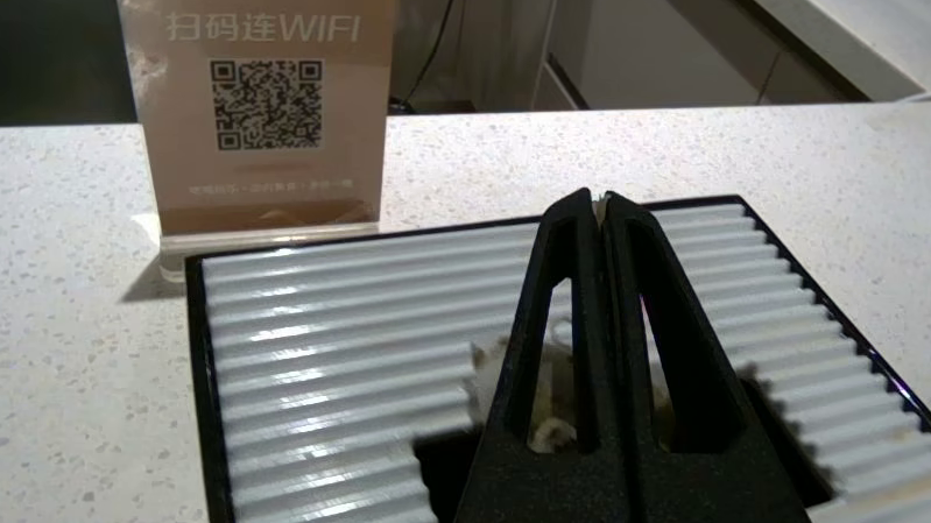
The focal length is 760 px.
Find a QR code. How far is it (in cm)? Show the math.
Pixel: (265, 89)
Opposite edges: (213, 104), (322, 104)
Span in pixels = 322 - 213 = 109 px
Physical span ≈ 4.3 cm
Distance from the camera = focal length · physical span / span in pixels = 760 · 4.3 / 109 = 30.0 cm
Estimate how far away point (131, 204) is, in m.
0.368
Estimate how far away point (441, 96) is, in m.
1.914
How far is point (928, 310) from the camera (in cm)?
42.5
